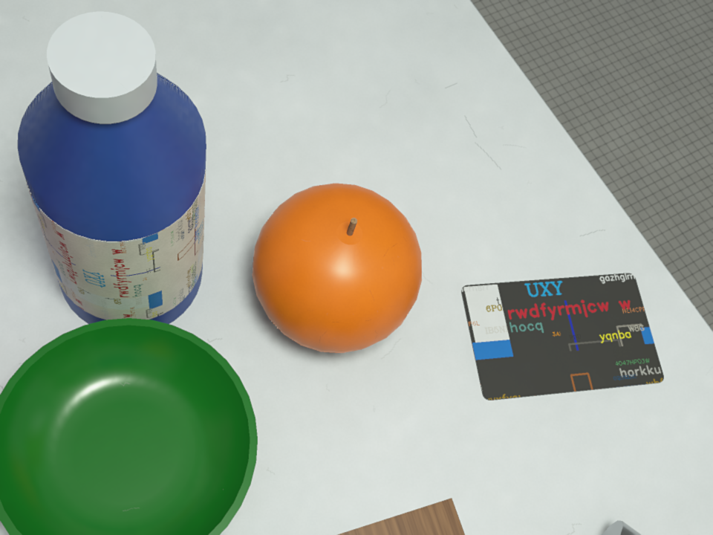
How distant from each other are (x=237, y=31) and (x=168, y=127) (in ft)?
0.61

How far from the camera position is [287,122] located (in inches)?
17.30

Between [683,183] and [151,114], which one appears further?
[683,183]

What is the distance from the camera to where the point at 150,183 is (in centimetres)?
28.8

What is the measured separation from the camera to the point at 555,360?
41.0cm

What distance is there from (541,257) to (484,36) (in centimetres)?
12.7

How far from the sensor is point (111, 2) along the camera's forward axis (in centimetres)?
45.1

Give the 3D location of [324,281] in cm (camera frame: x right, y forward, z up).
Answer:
(-1.2, 34.4, -0.5)

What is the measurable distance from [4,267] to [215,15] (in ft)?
0.54

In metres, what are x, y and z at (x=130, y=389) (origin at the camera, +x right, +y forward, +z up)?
(-0.091, 0.370, -0.049)

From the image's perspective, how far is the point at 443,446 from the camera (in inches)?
15.19

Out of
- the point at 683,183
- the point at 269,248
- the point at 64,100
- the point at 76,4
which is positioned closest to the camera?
the point at 64,100

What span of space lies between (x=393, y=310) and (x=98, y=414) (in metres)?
0.12

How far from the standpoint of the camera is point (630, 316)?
0.42m

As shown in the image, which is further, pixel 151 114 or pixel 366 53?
pixel 366 53

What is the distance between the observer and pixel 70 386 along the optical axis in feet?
1.19

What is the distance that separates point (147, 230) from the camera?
303mm
